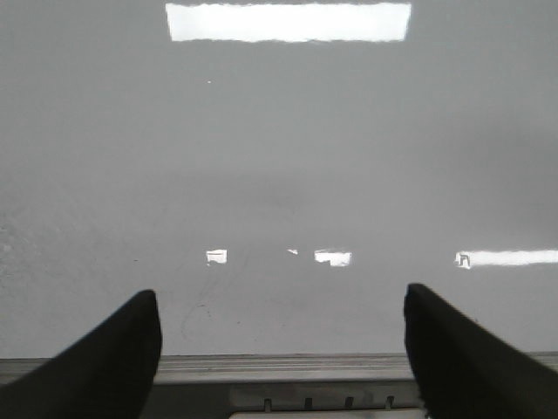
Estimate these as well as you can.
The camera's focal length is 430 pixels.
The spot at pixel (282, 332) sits thirty-two centimetres from the camera.
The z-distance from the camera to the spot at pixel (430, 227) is thirty-two centimetres.
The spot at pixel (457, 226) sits thirty-two centimetres from the camera.
